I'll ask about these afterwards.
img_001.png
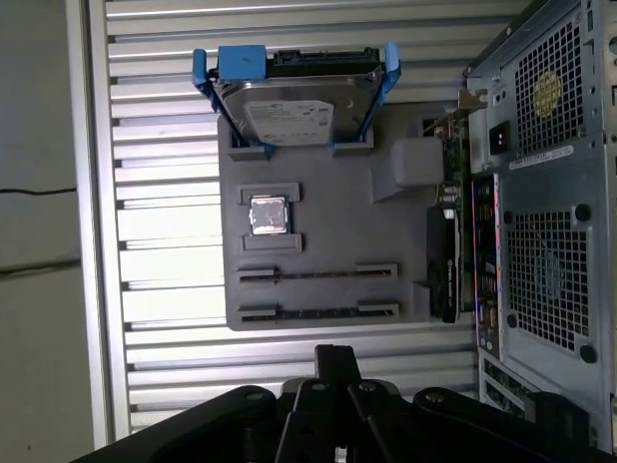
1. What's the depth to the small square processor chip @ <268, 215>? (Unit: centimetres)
35.8 cm
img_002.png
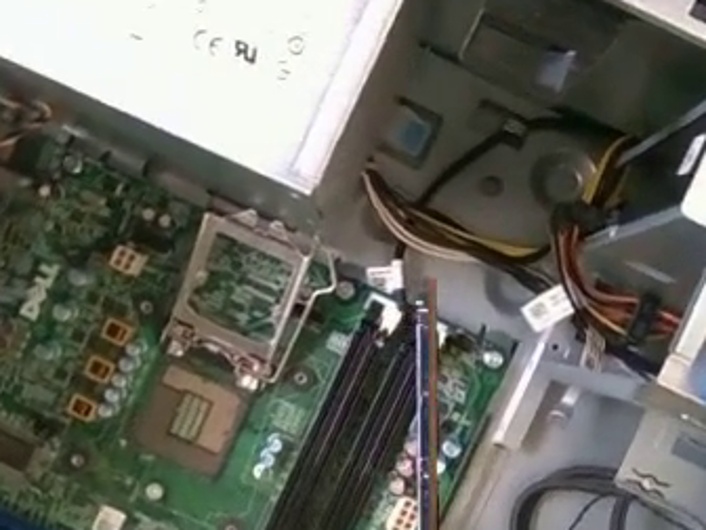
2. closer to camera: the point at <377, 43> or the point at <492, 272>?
the point at <377, 43>
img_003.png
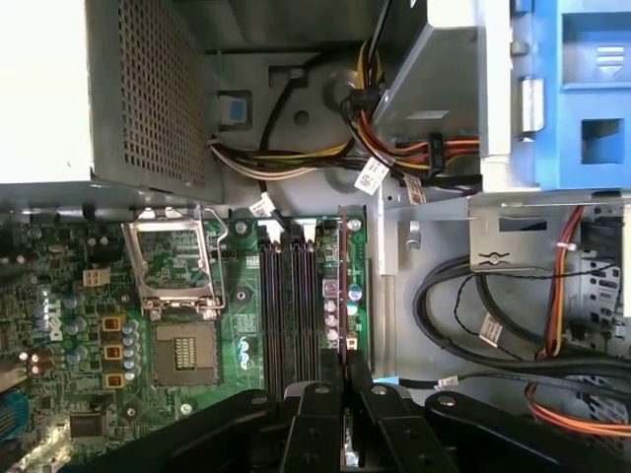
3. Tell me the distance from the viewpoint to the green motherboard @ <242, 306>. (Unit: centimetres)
24.9 cm
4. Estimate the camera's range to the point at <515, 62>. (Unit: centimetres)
10.1 cm
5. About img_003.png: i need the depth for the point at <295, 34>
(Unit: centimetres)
23.0 cm
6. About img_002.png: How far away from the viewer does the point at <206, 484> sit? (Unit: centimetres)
36.1 cm
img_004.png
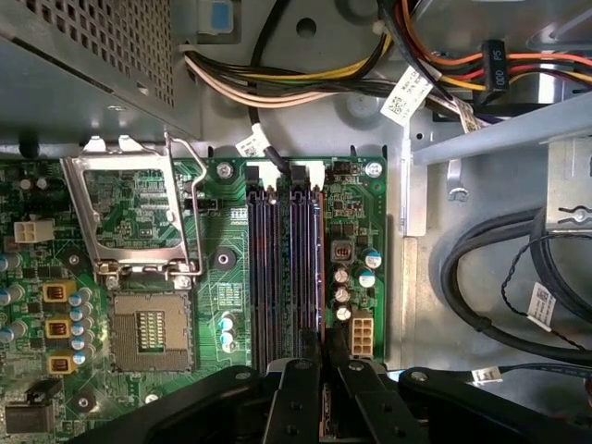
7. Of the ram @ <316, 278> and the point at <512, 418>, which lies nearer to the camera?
the point at <512, 418>
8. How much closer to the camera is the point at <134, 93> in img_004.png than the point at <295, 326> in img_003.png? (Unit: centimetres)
13.6 cm
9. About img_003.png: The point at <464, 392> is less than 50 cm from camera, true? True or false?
true
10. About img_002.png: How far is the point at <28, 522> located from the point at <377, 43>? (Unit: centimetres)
26.2 cm
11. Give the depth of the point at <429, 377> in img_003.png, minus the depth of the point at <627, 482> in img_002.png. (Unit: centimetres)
-5.1 cm
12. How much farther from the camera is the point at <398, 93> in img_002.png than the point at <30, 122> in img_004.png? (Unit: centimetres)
22.5 cm
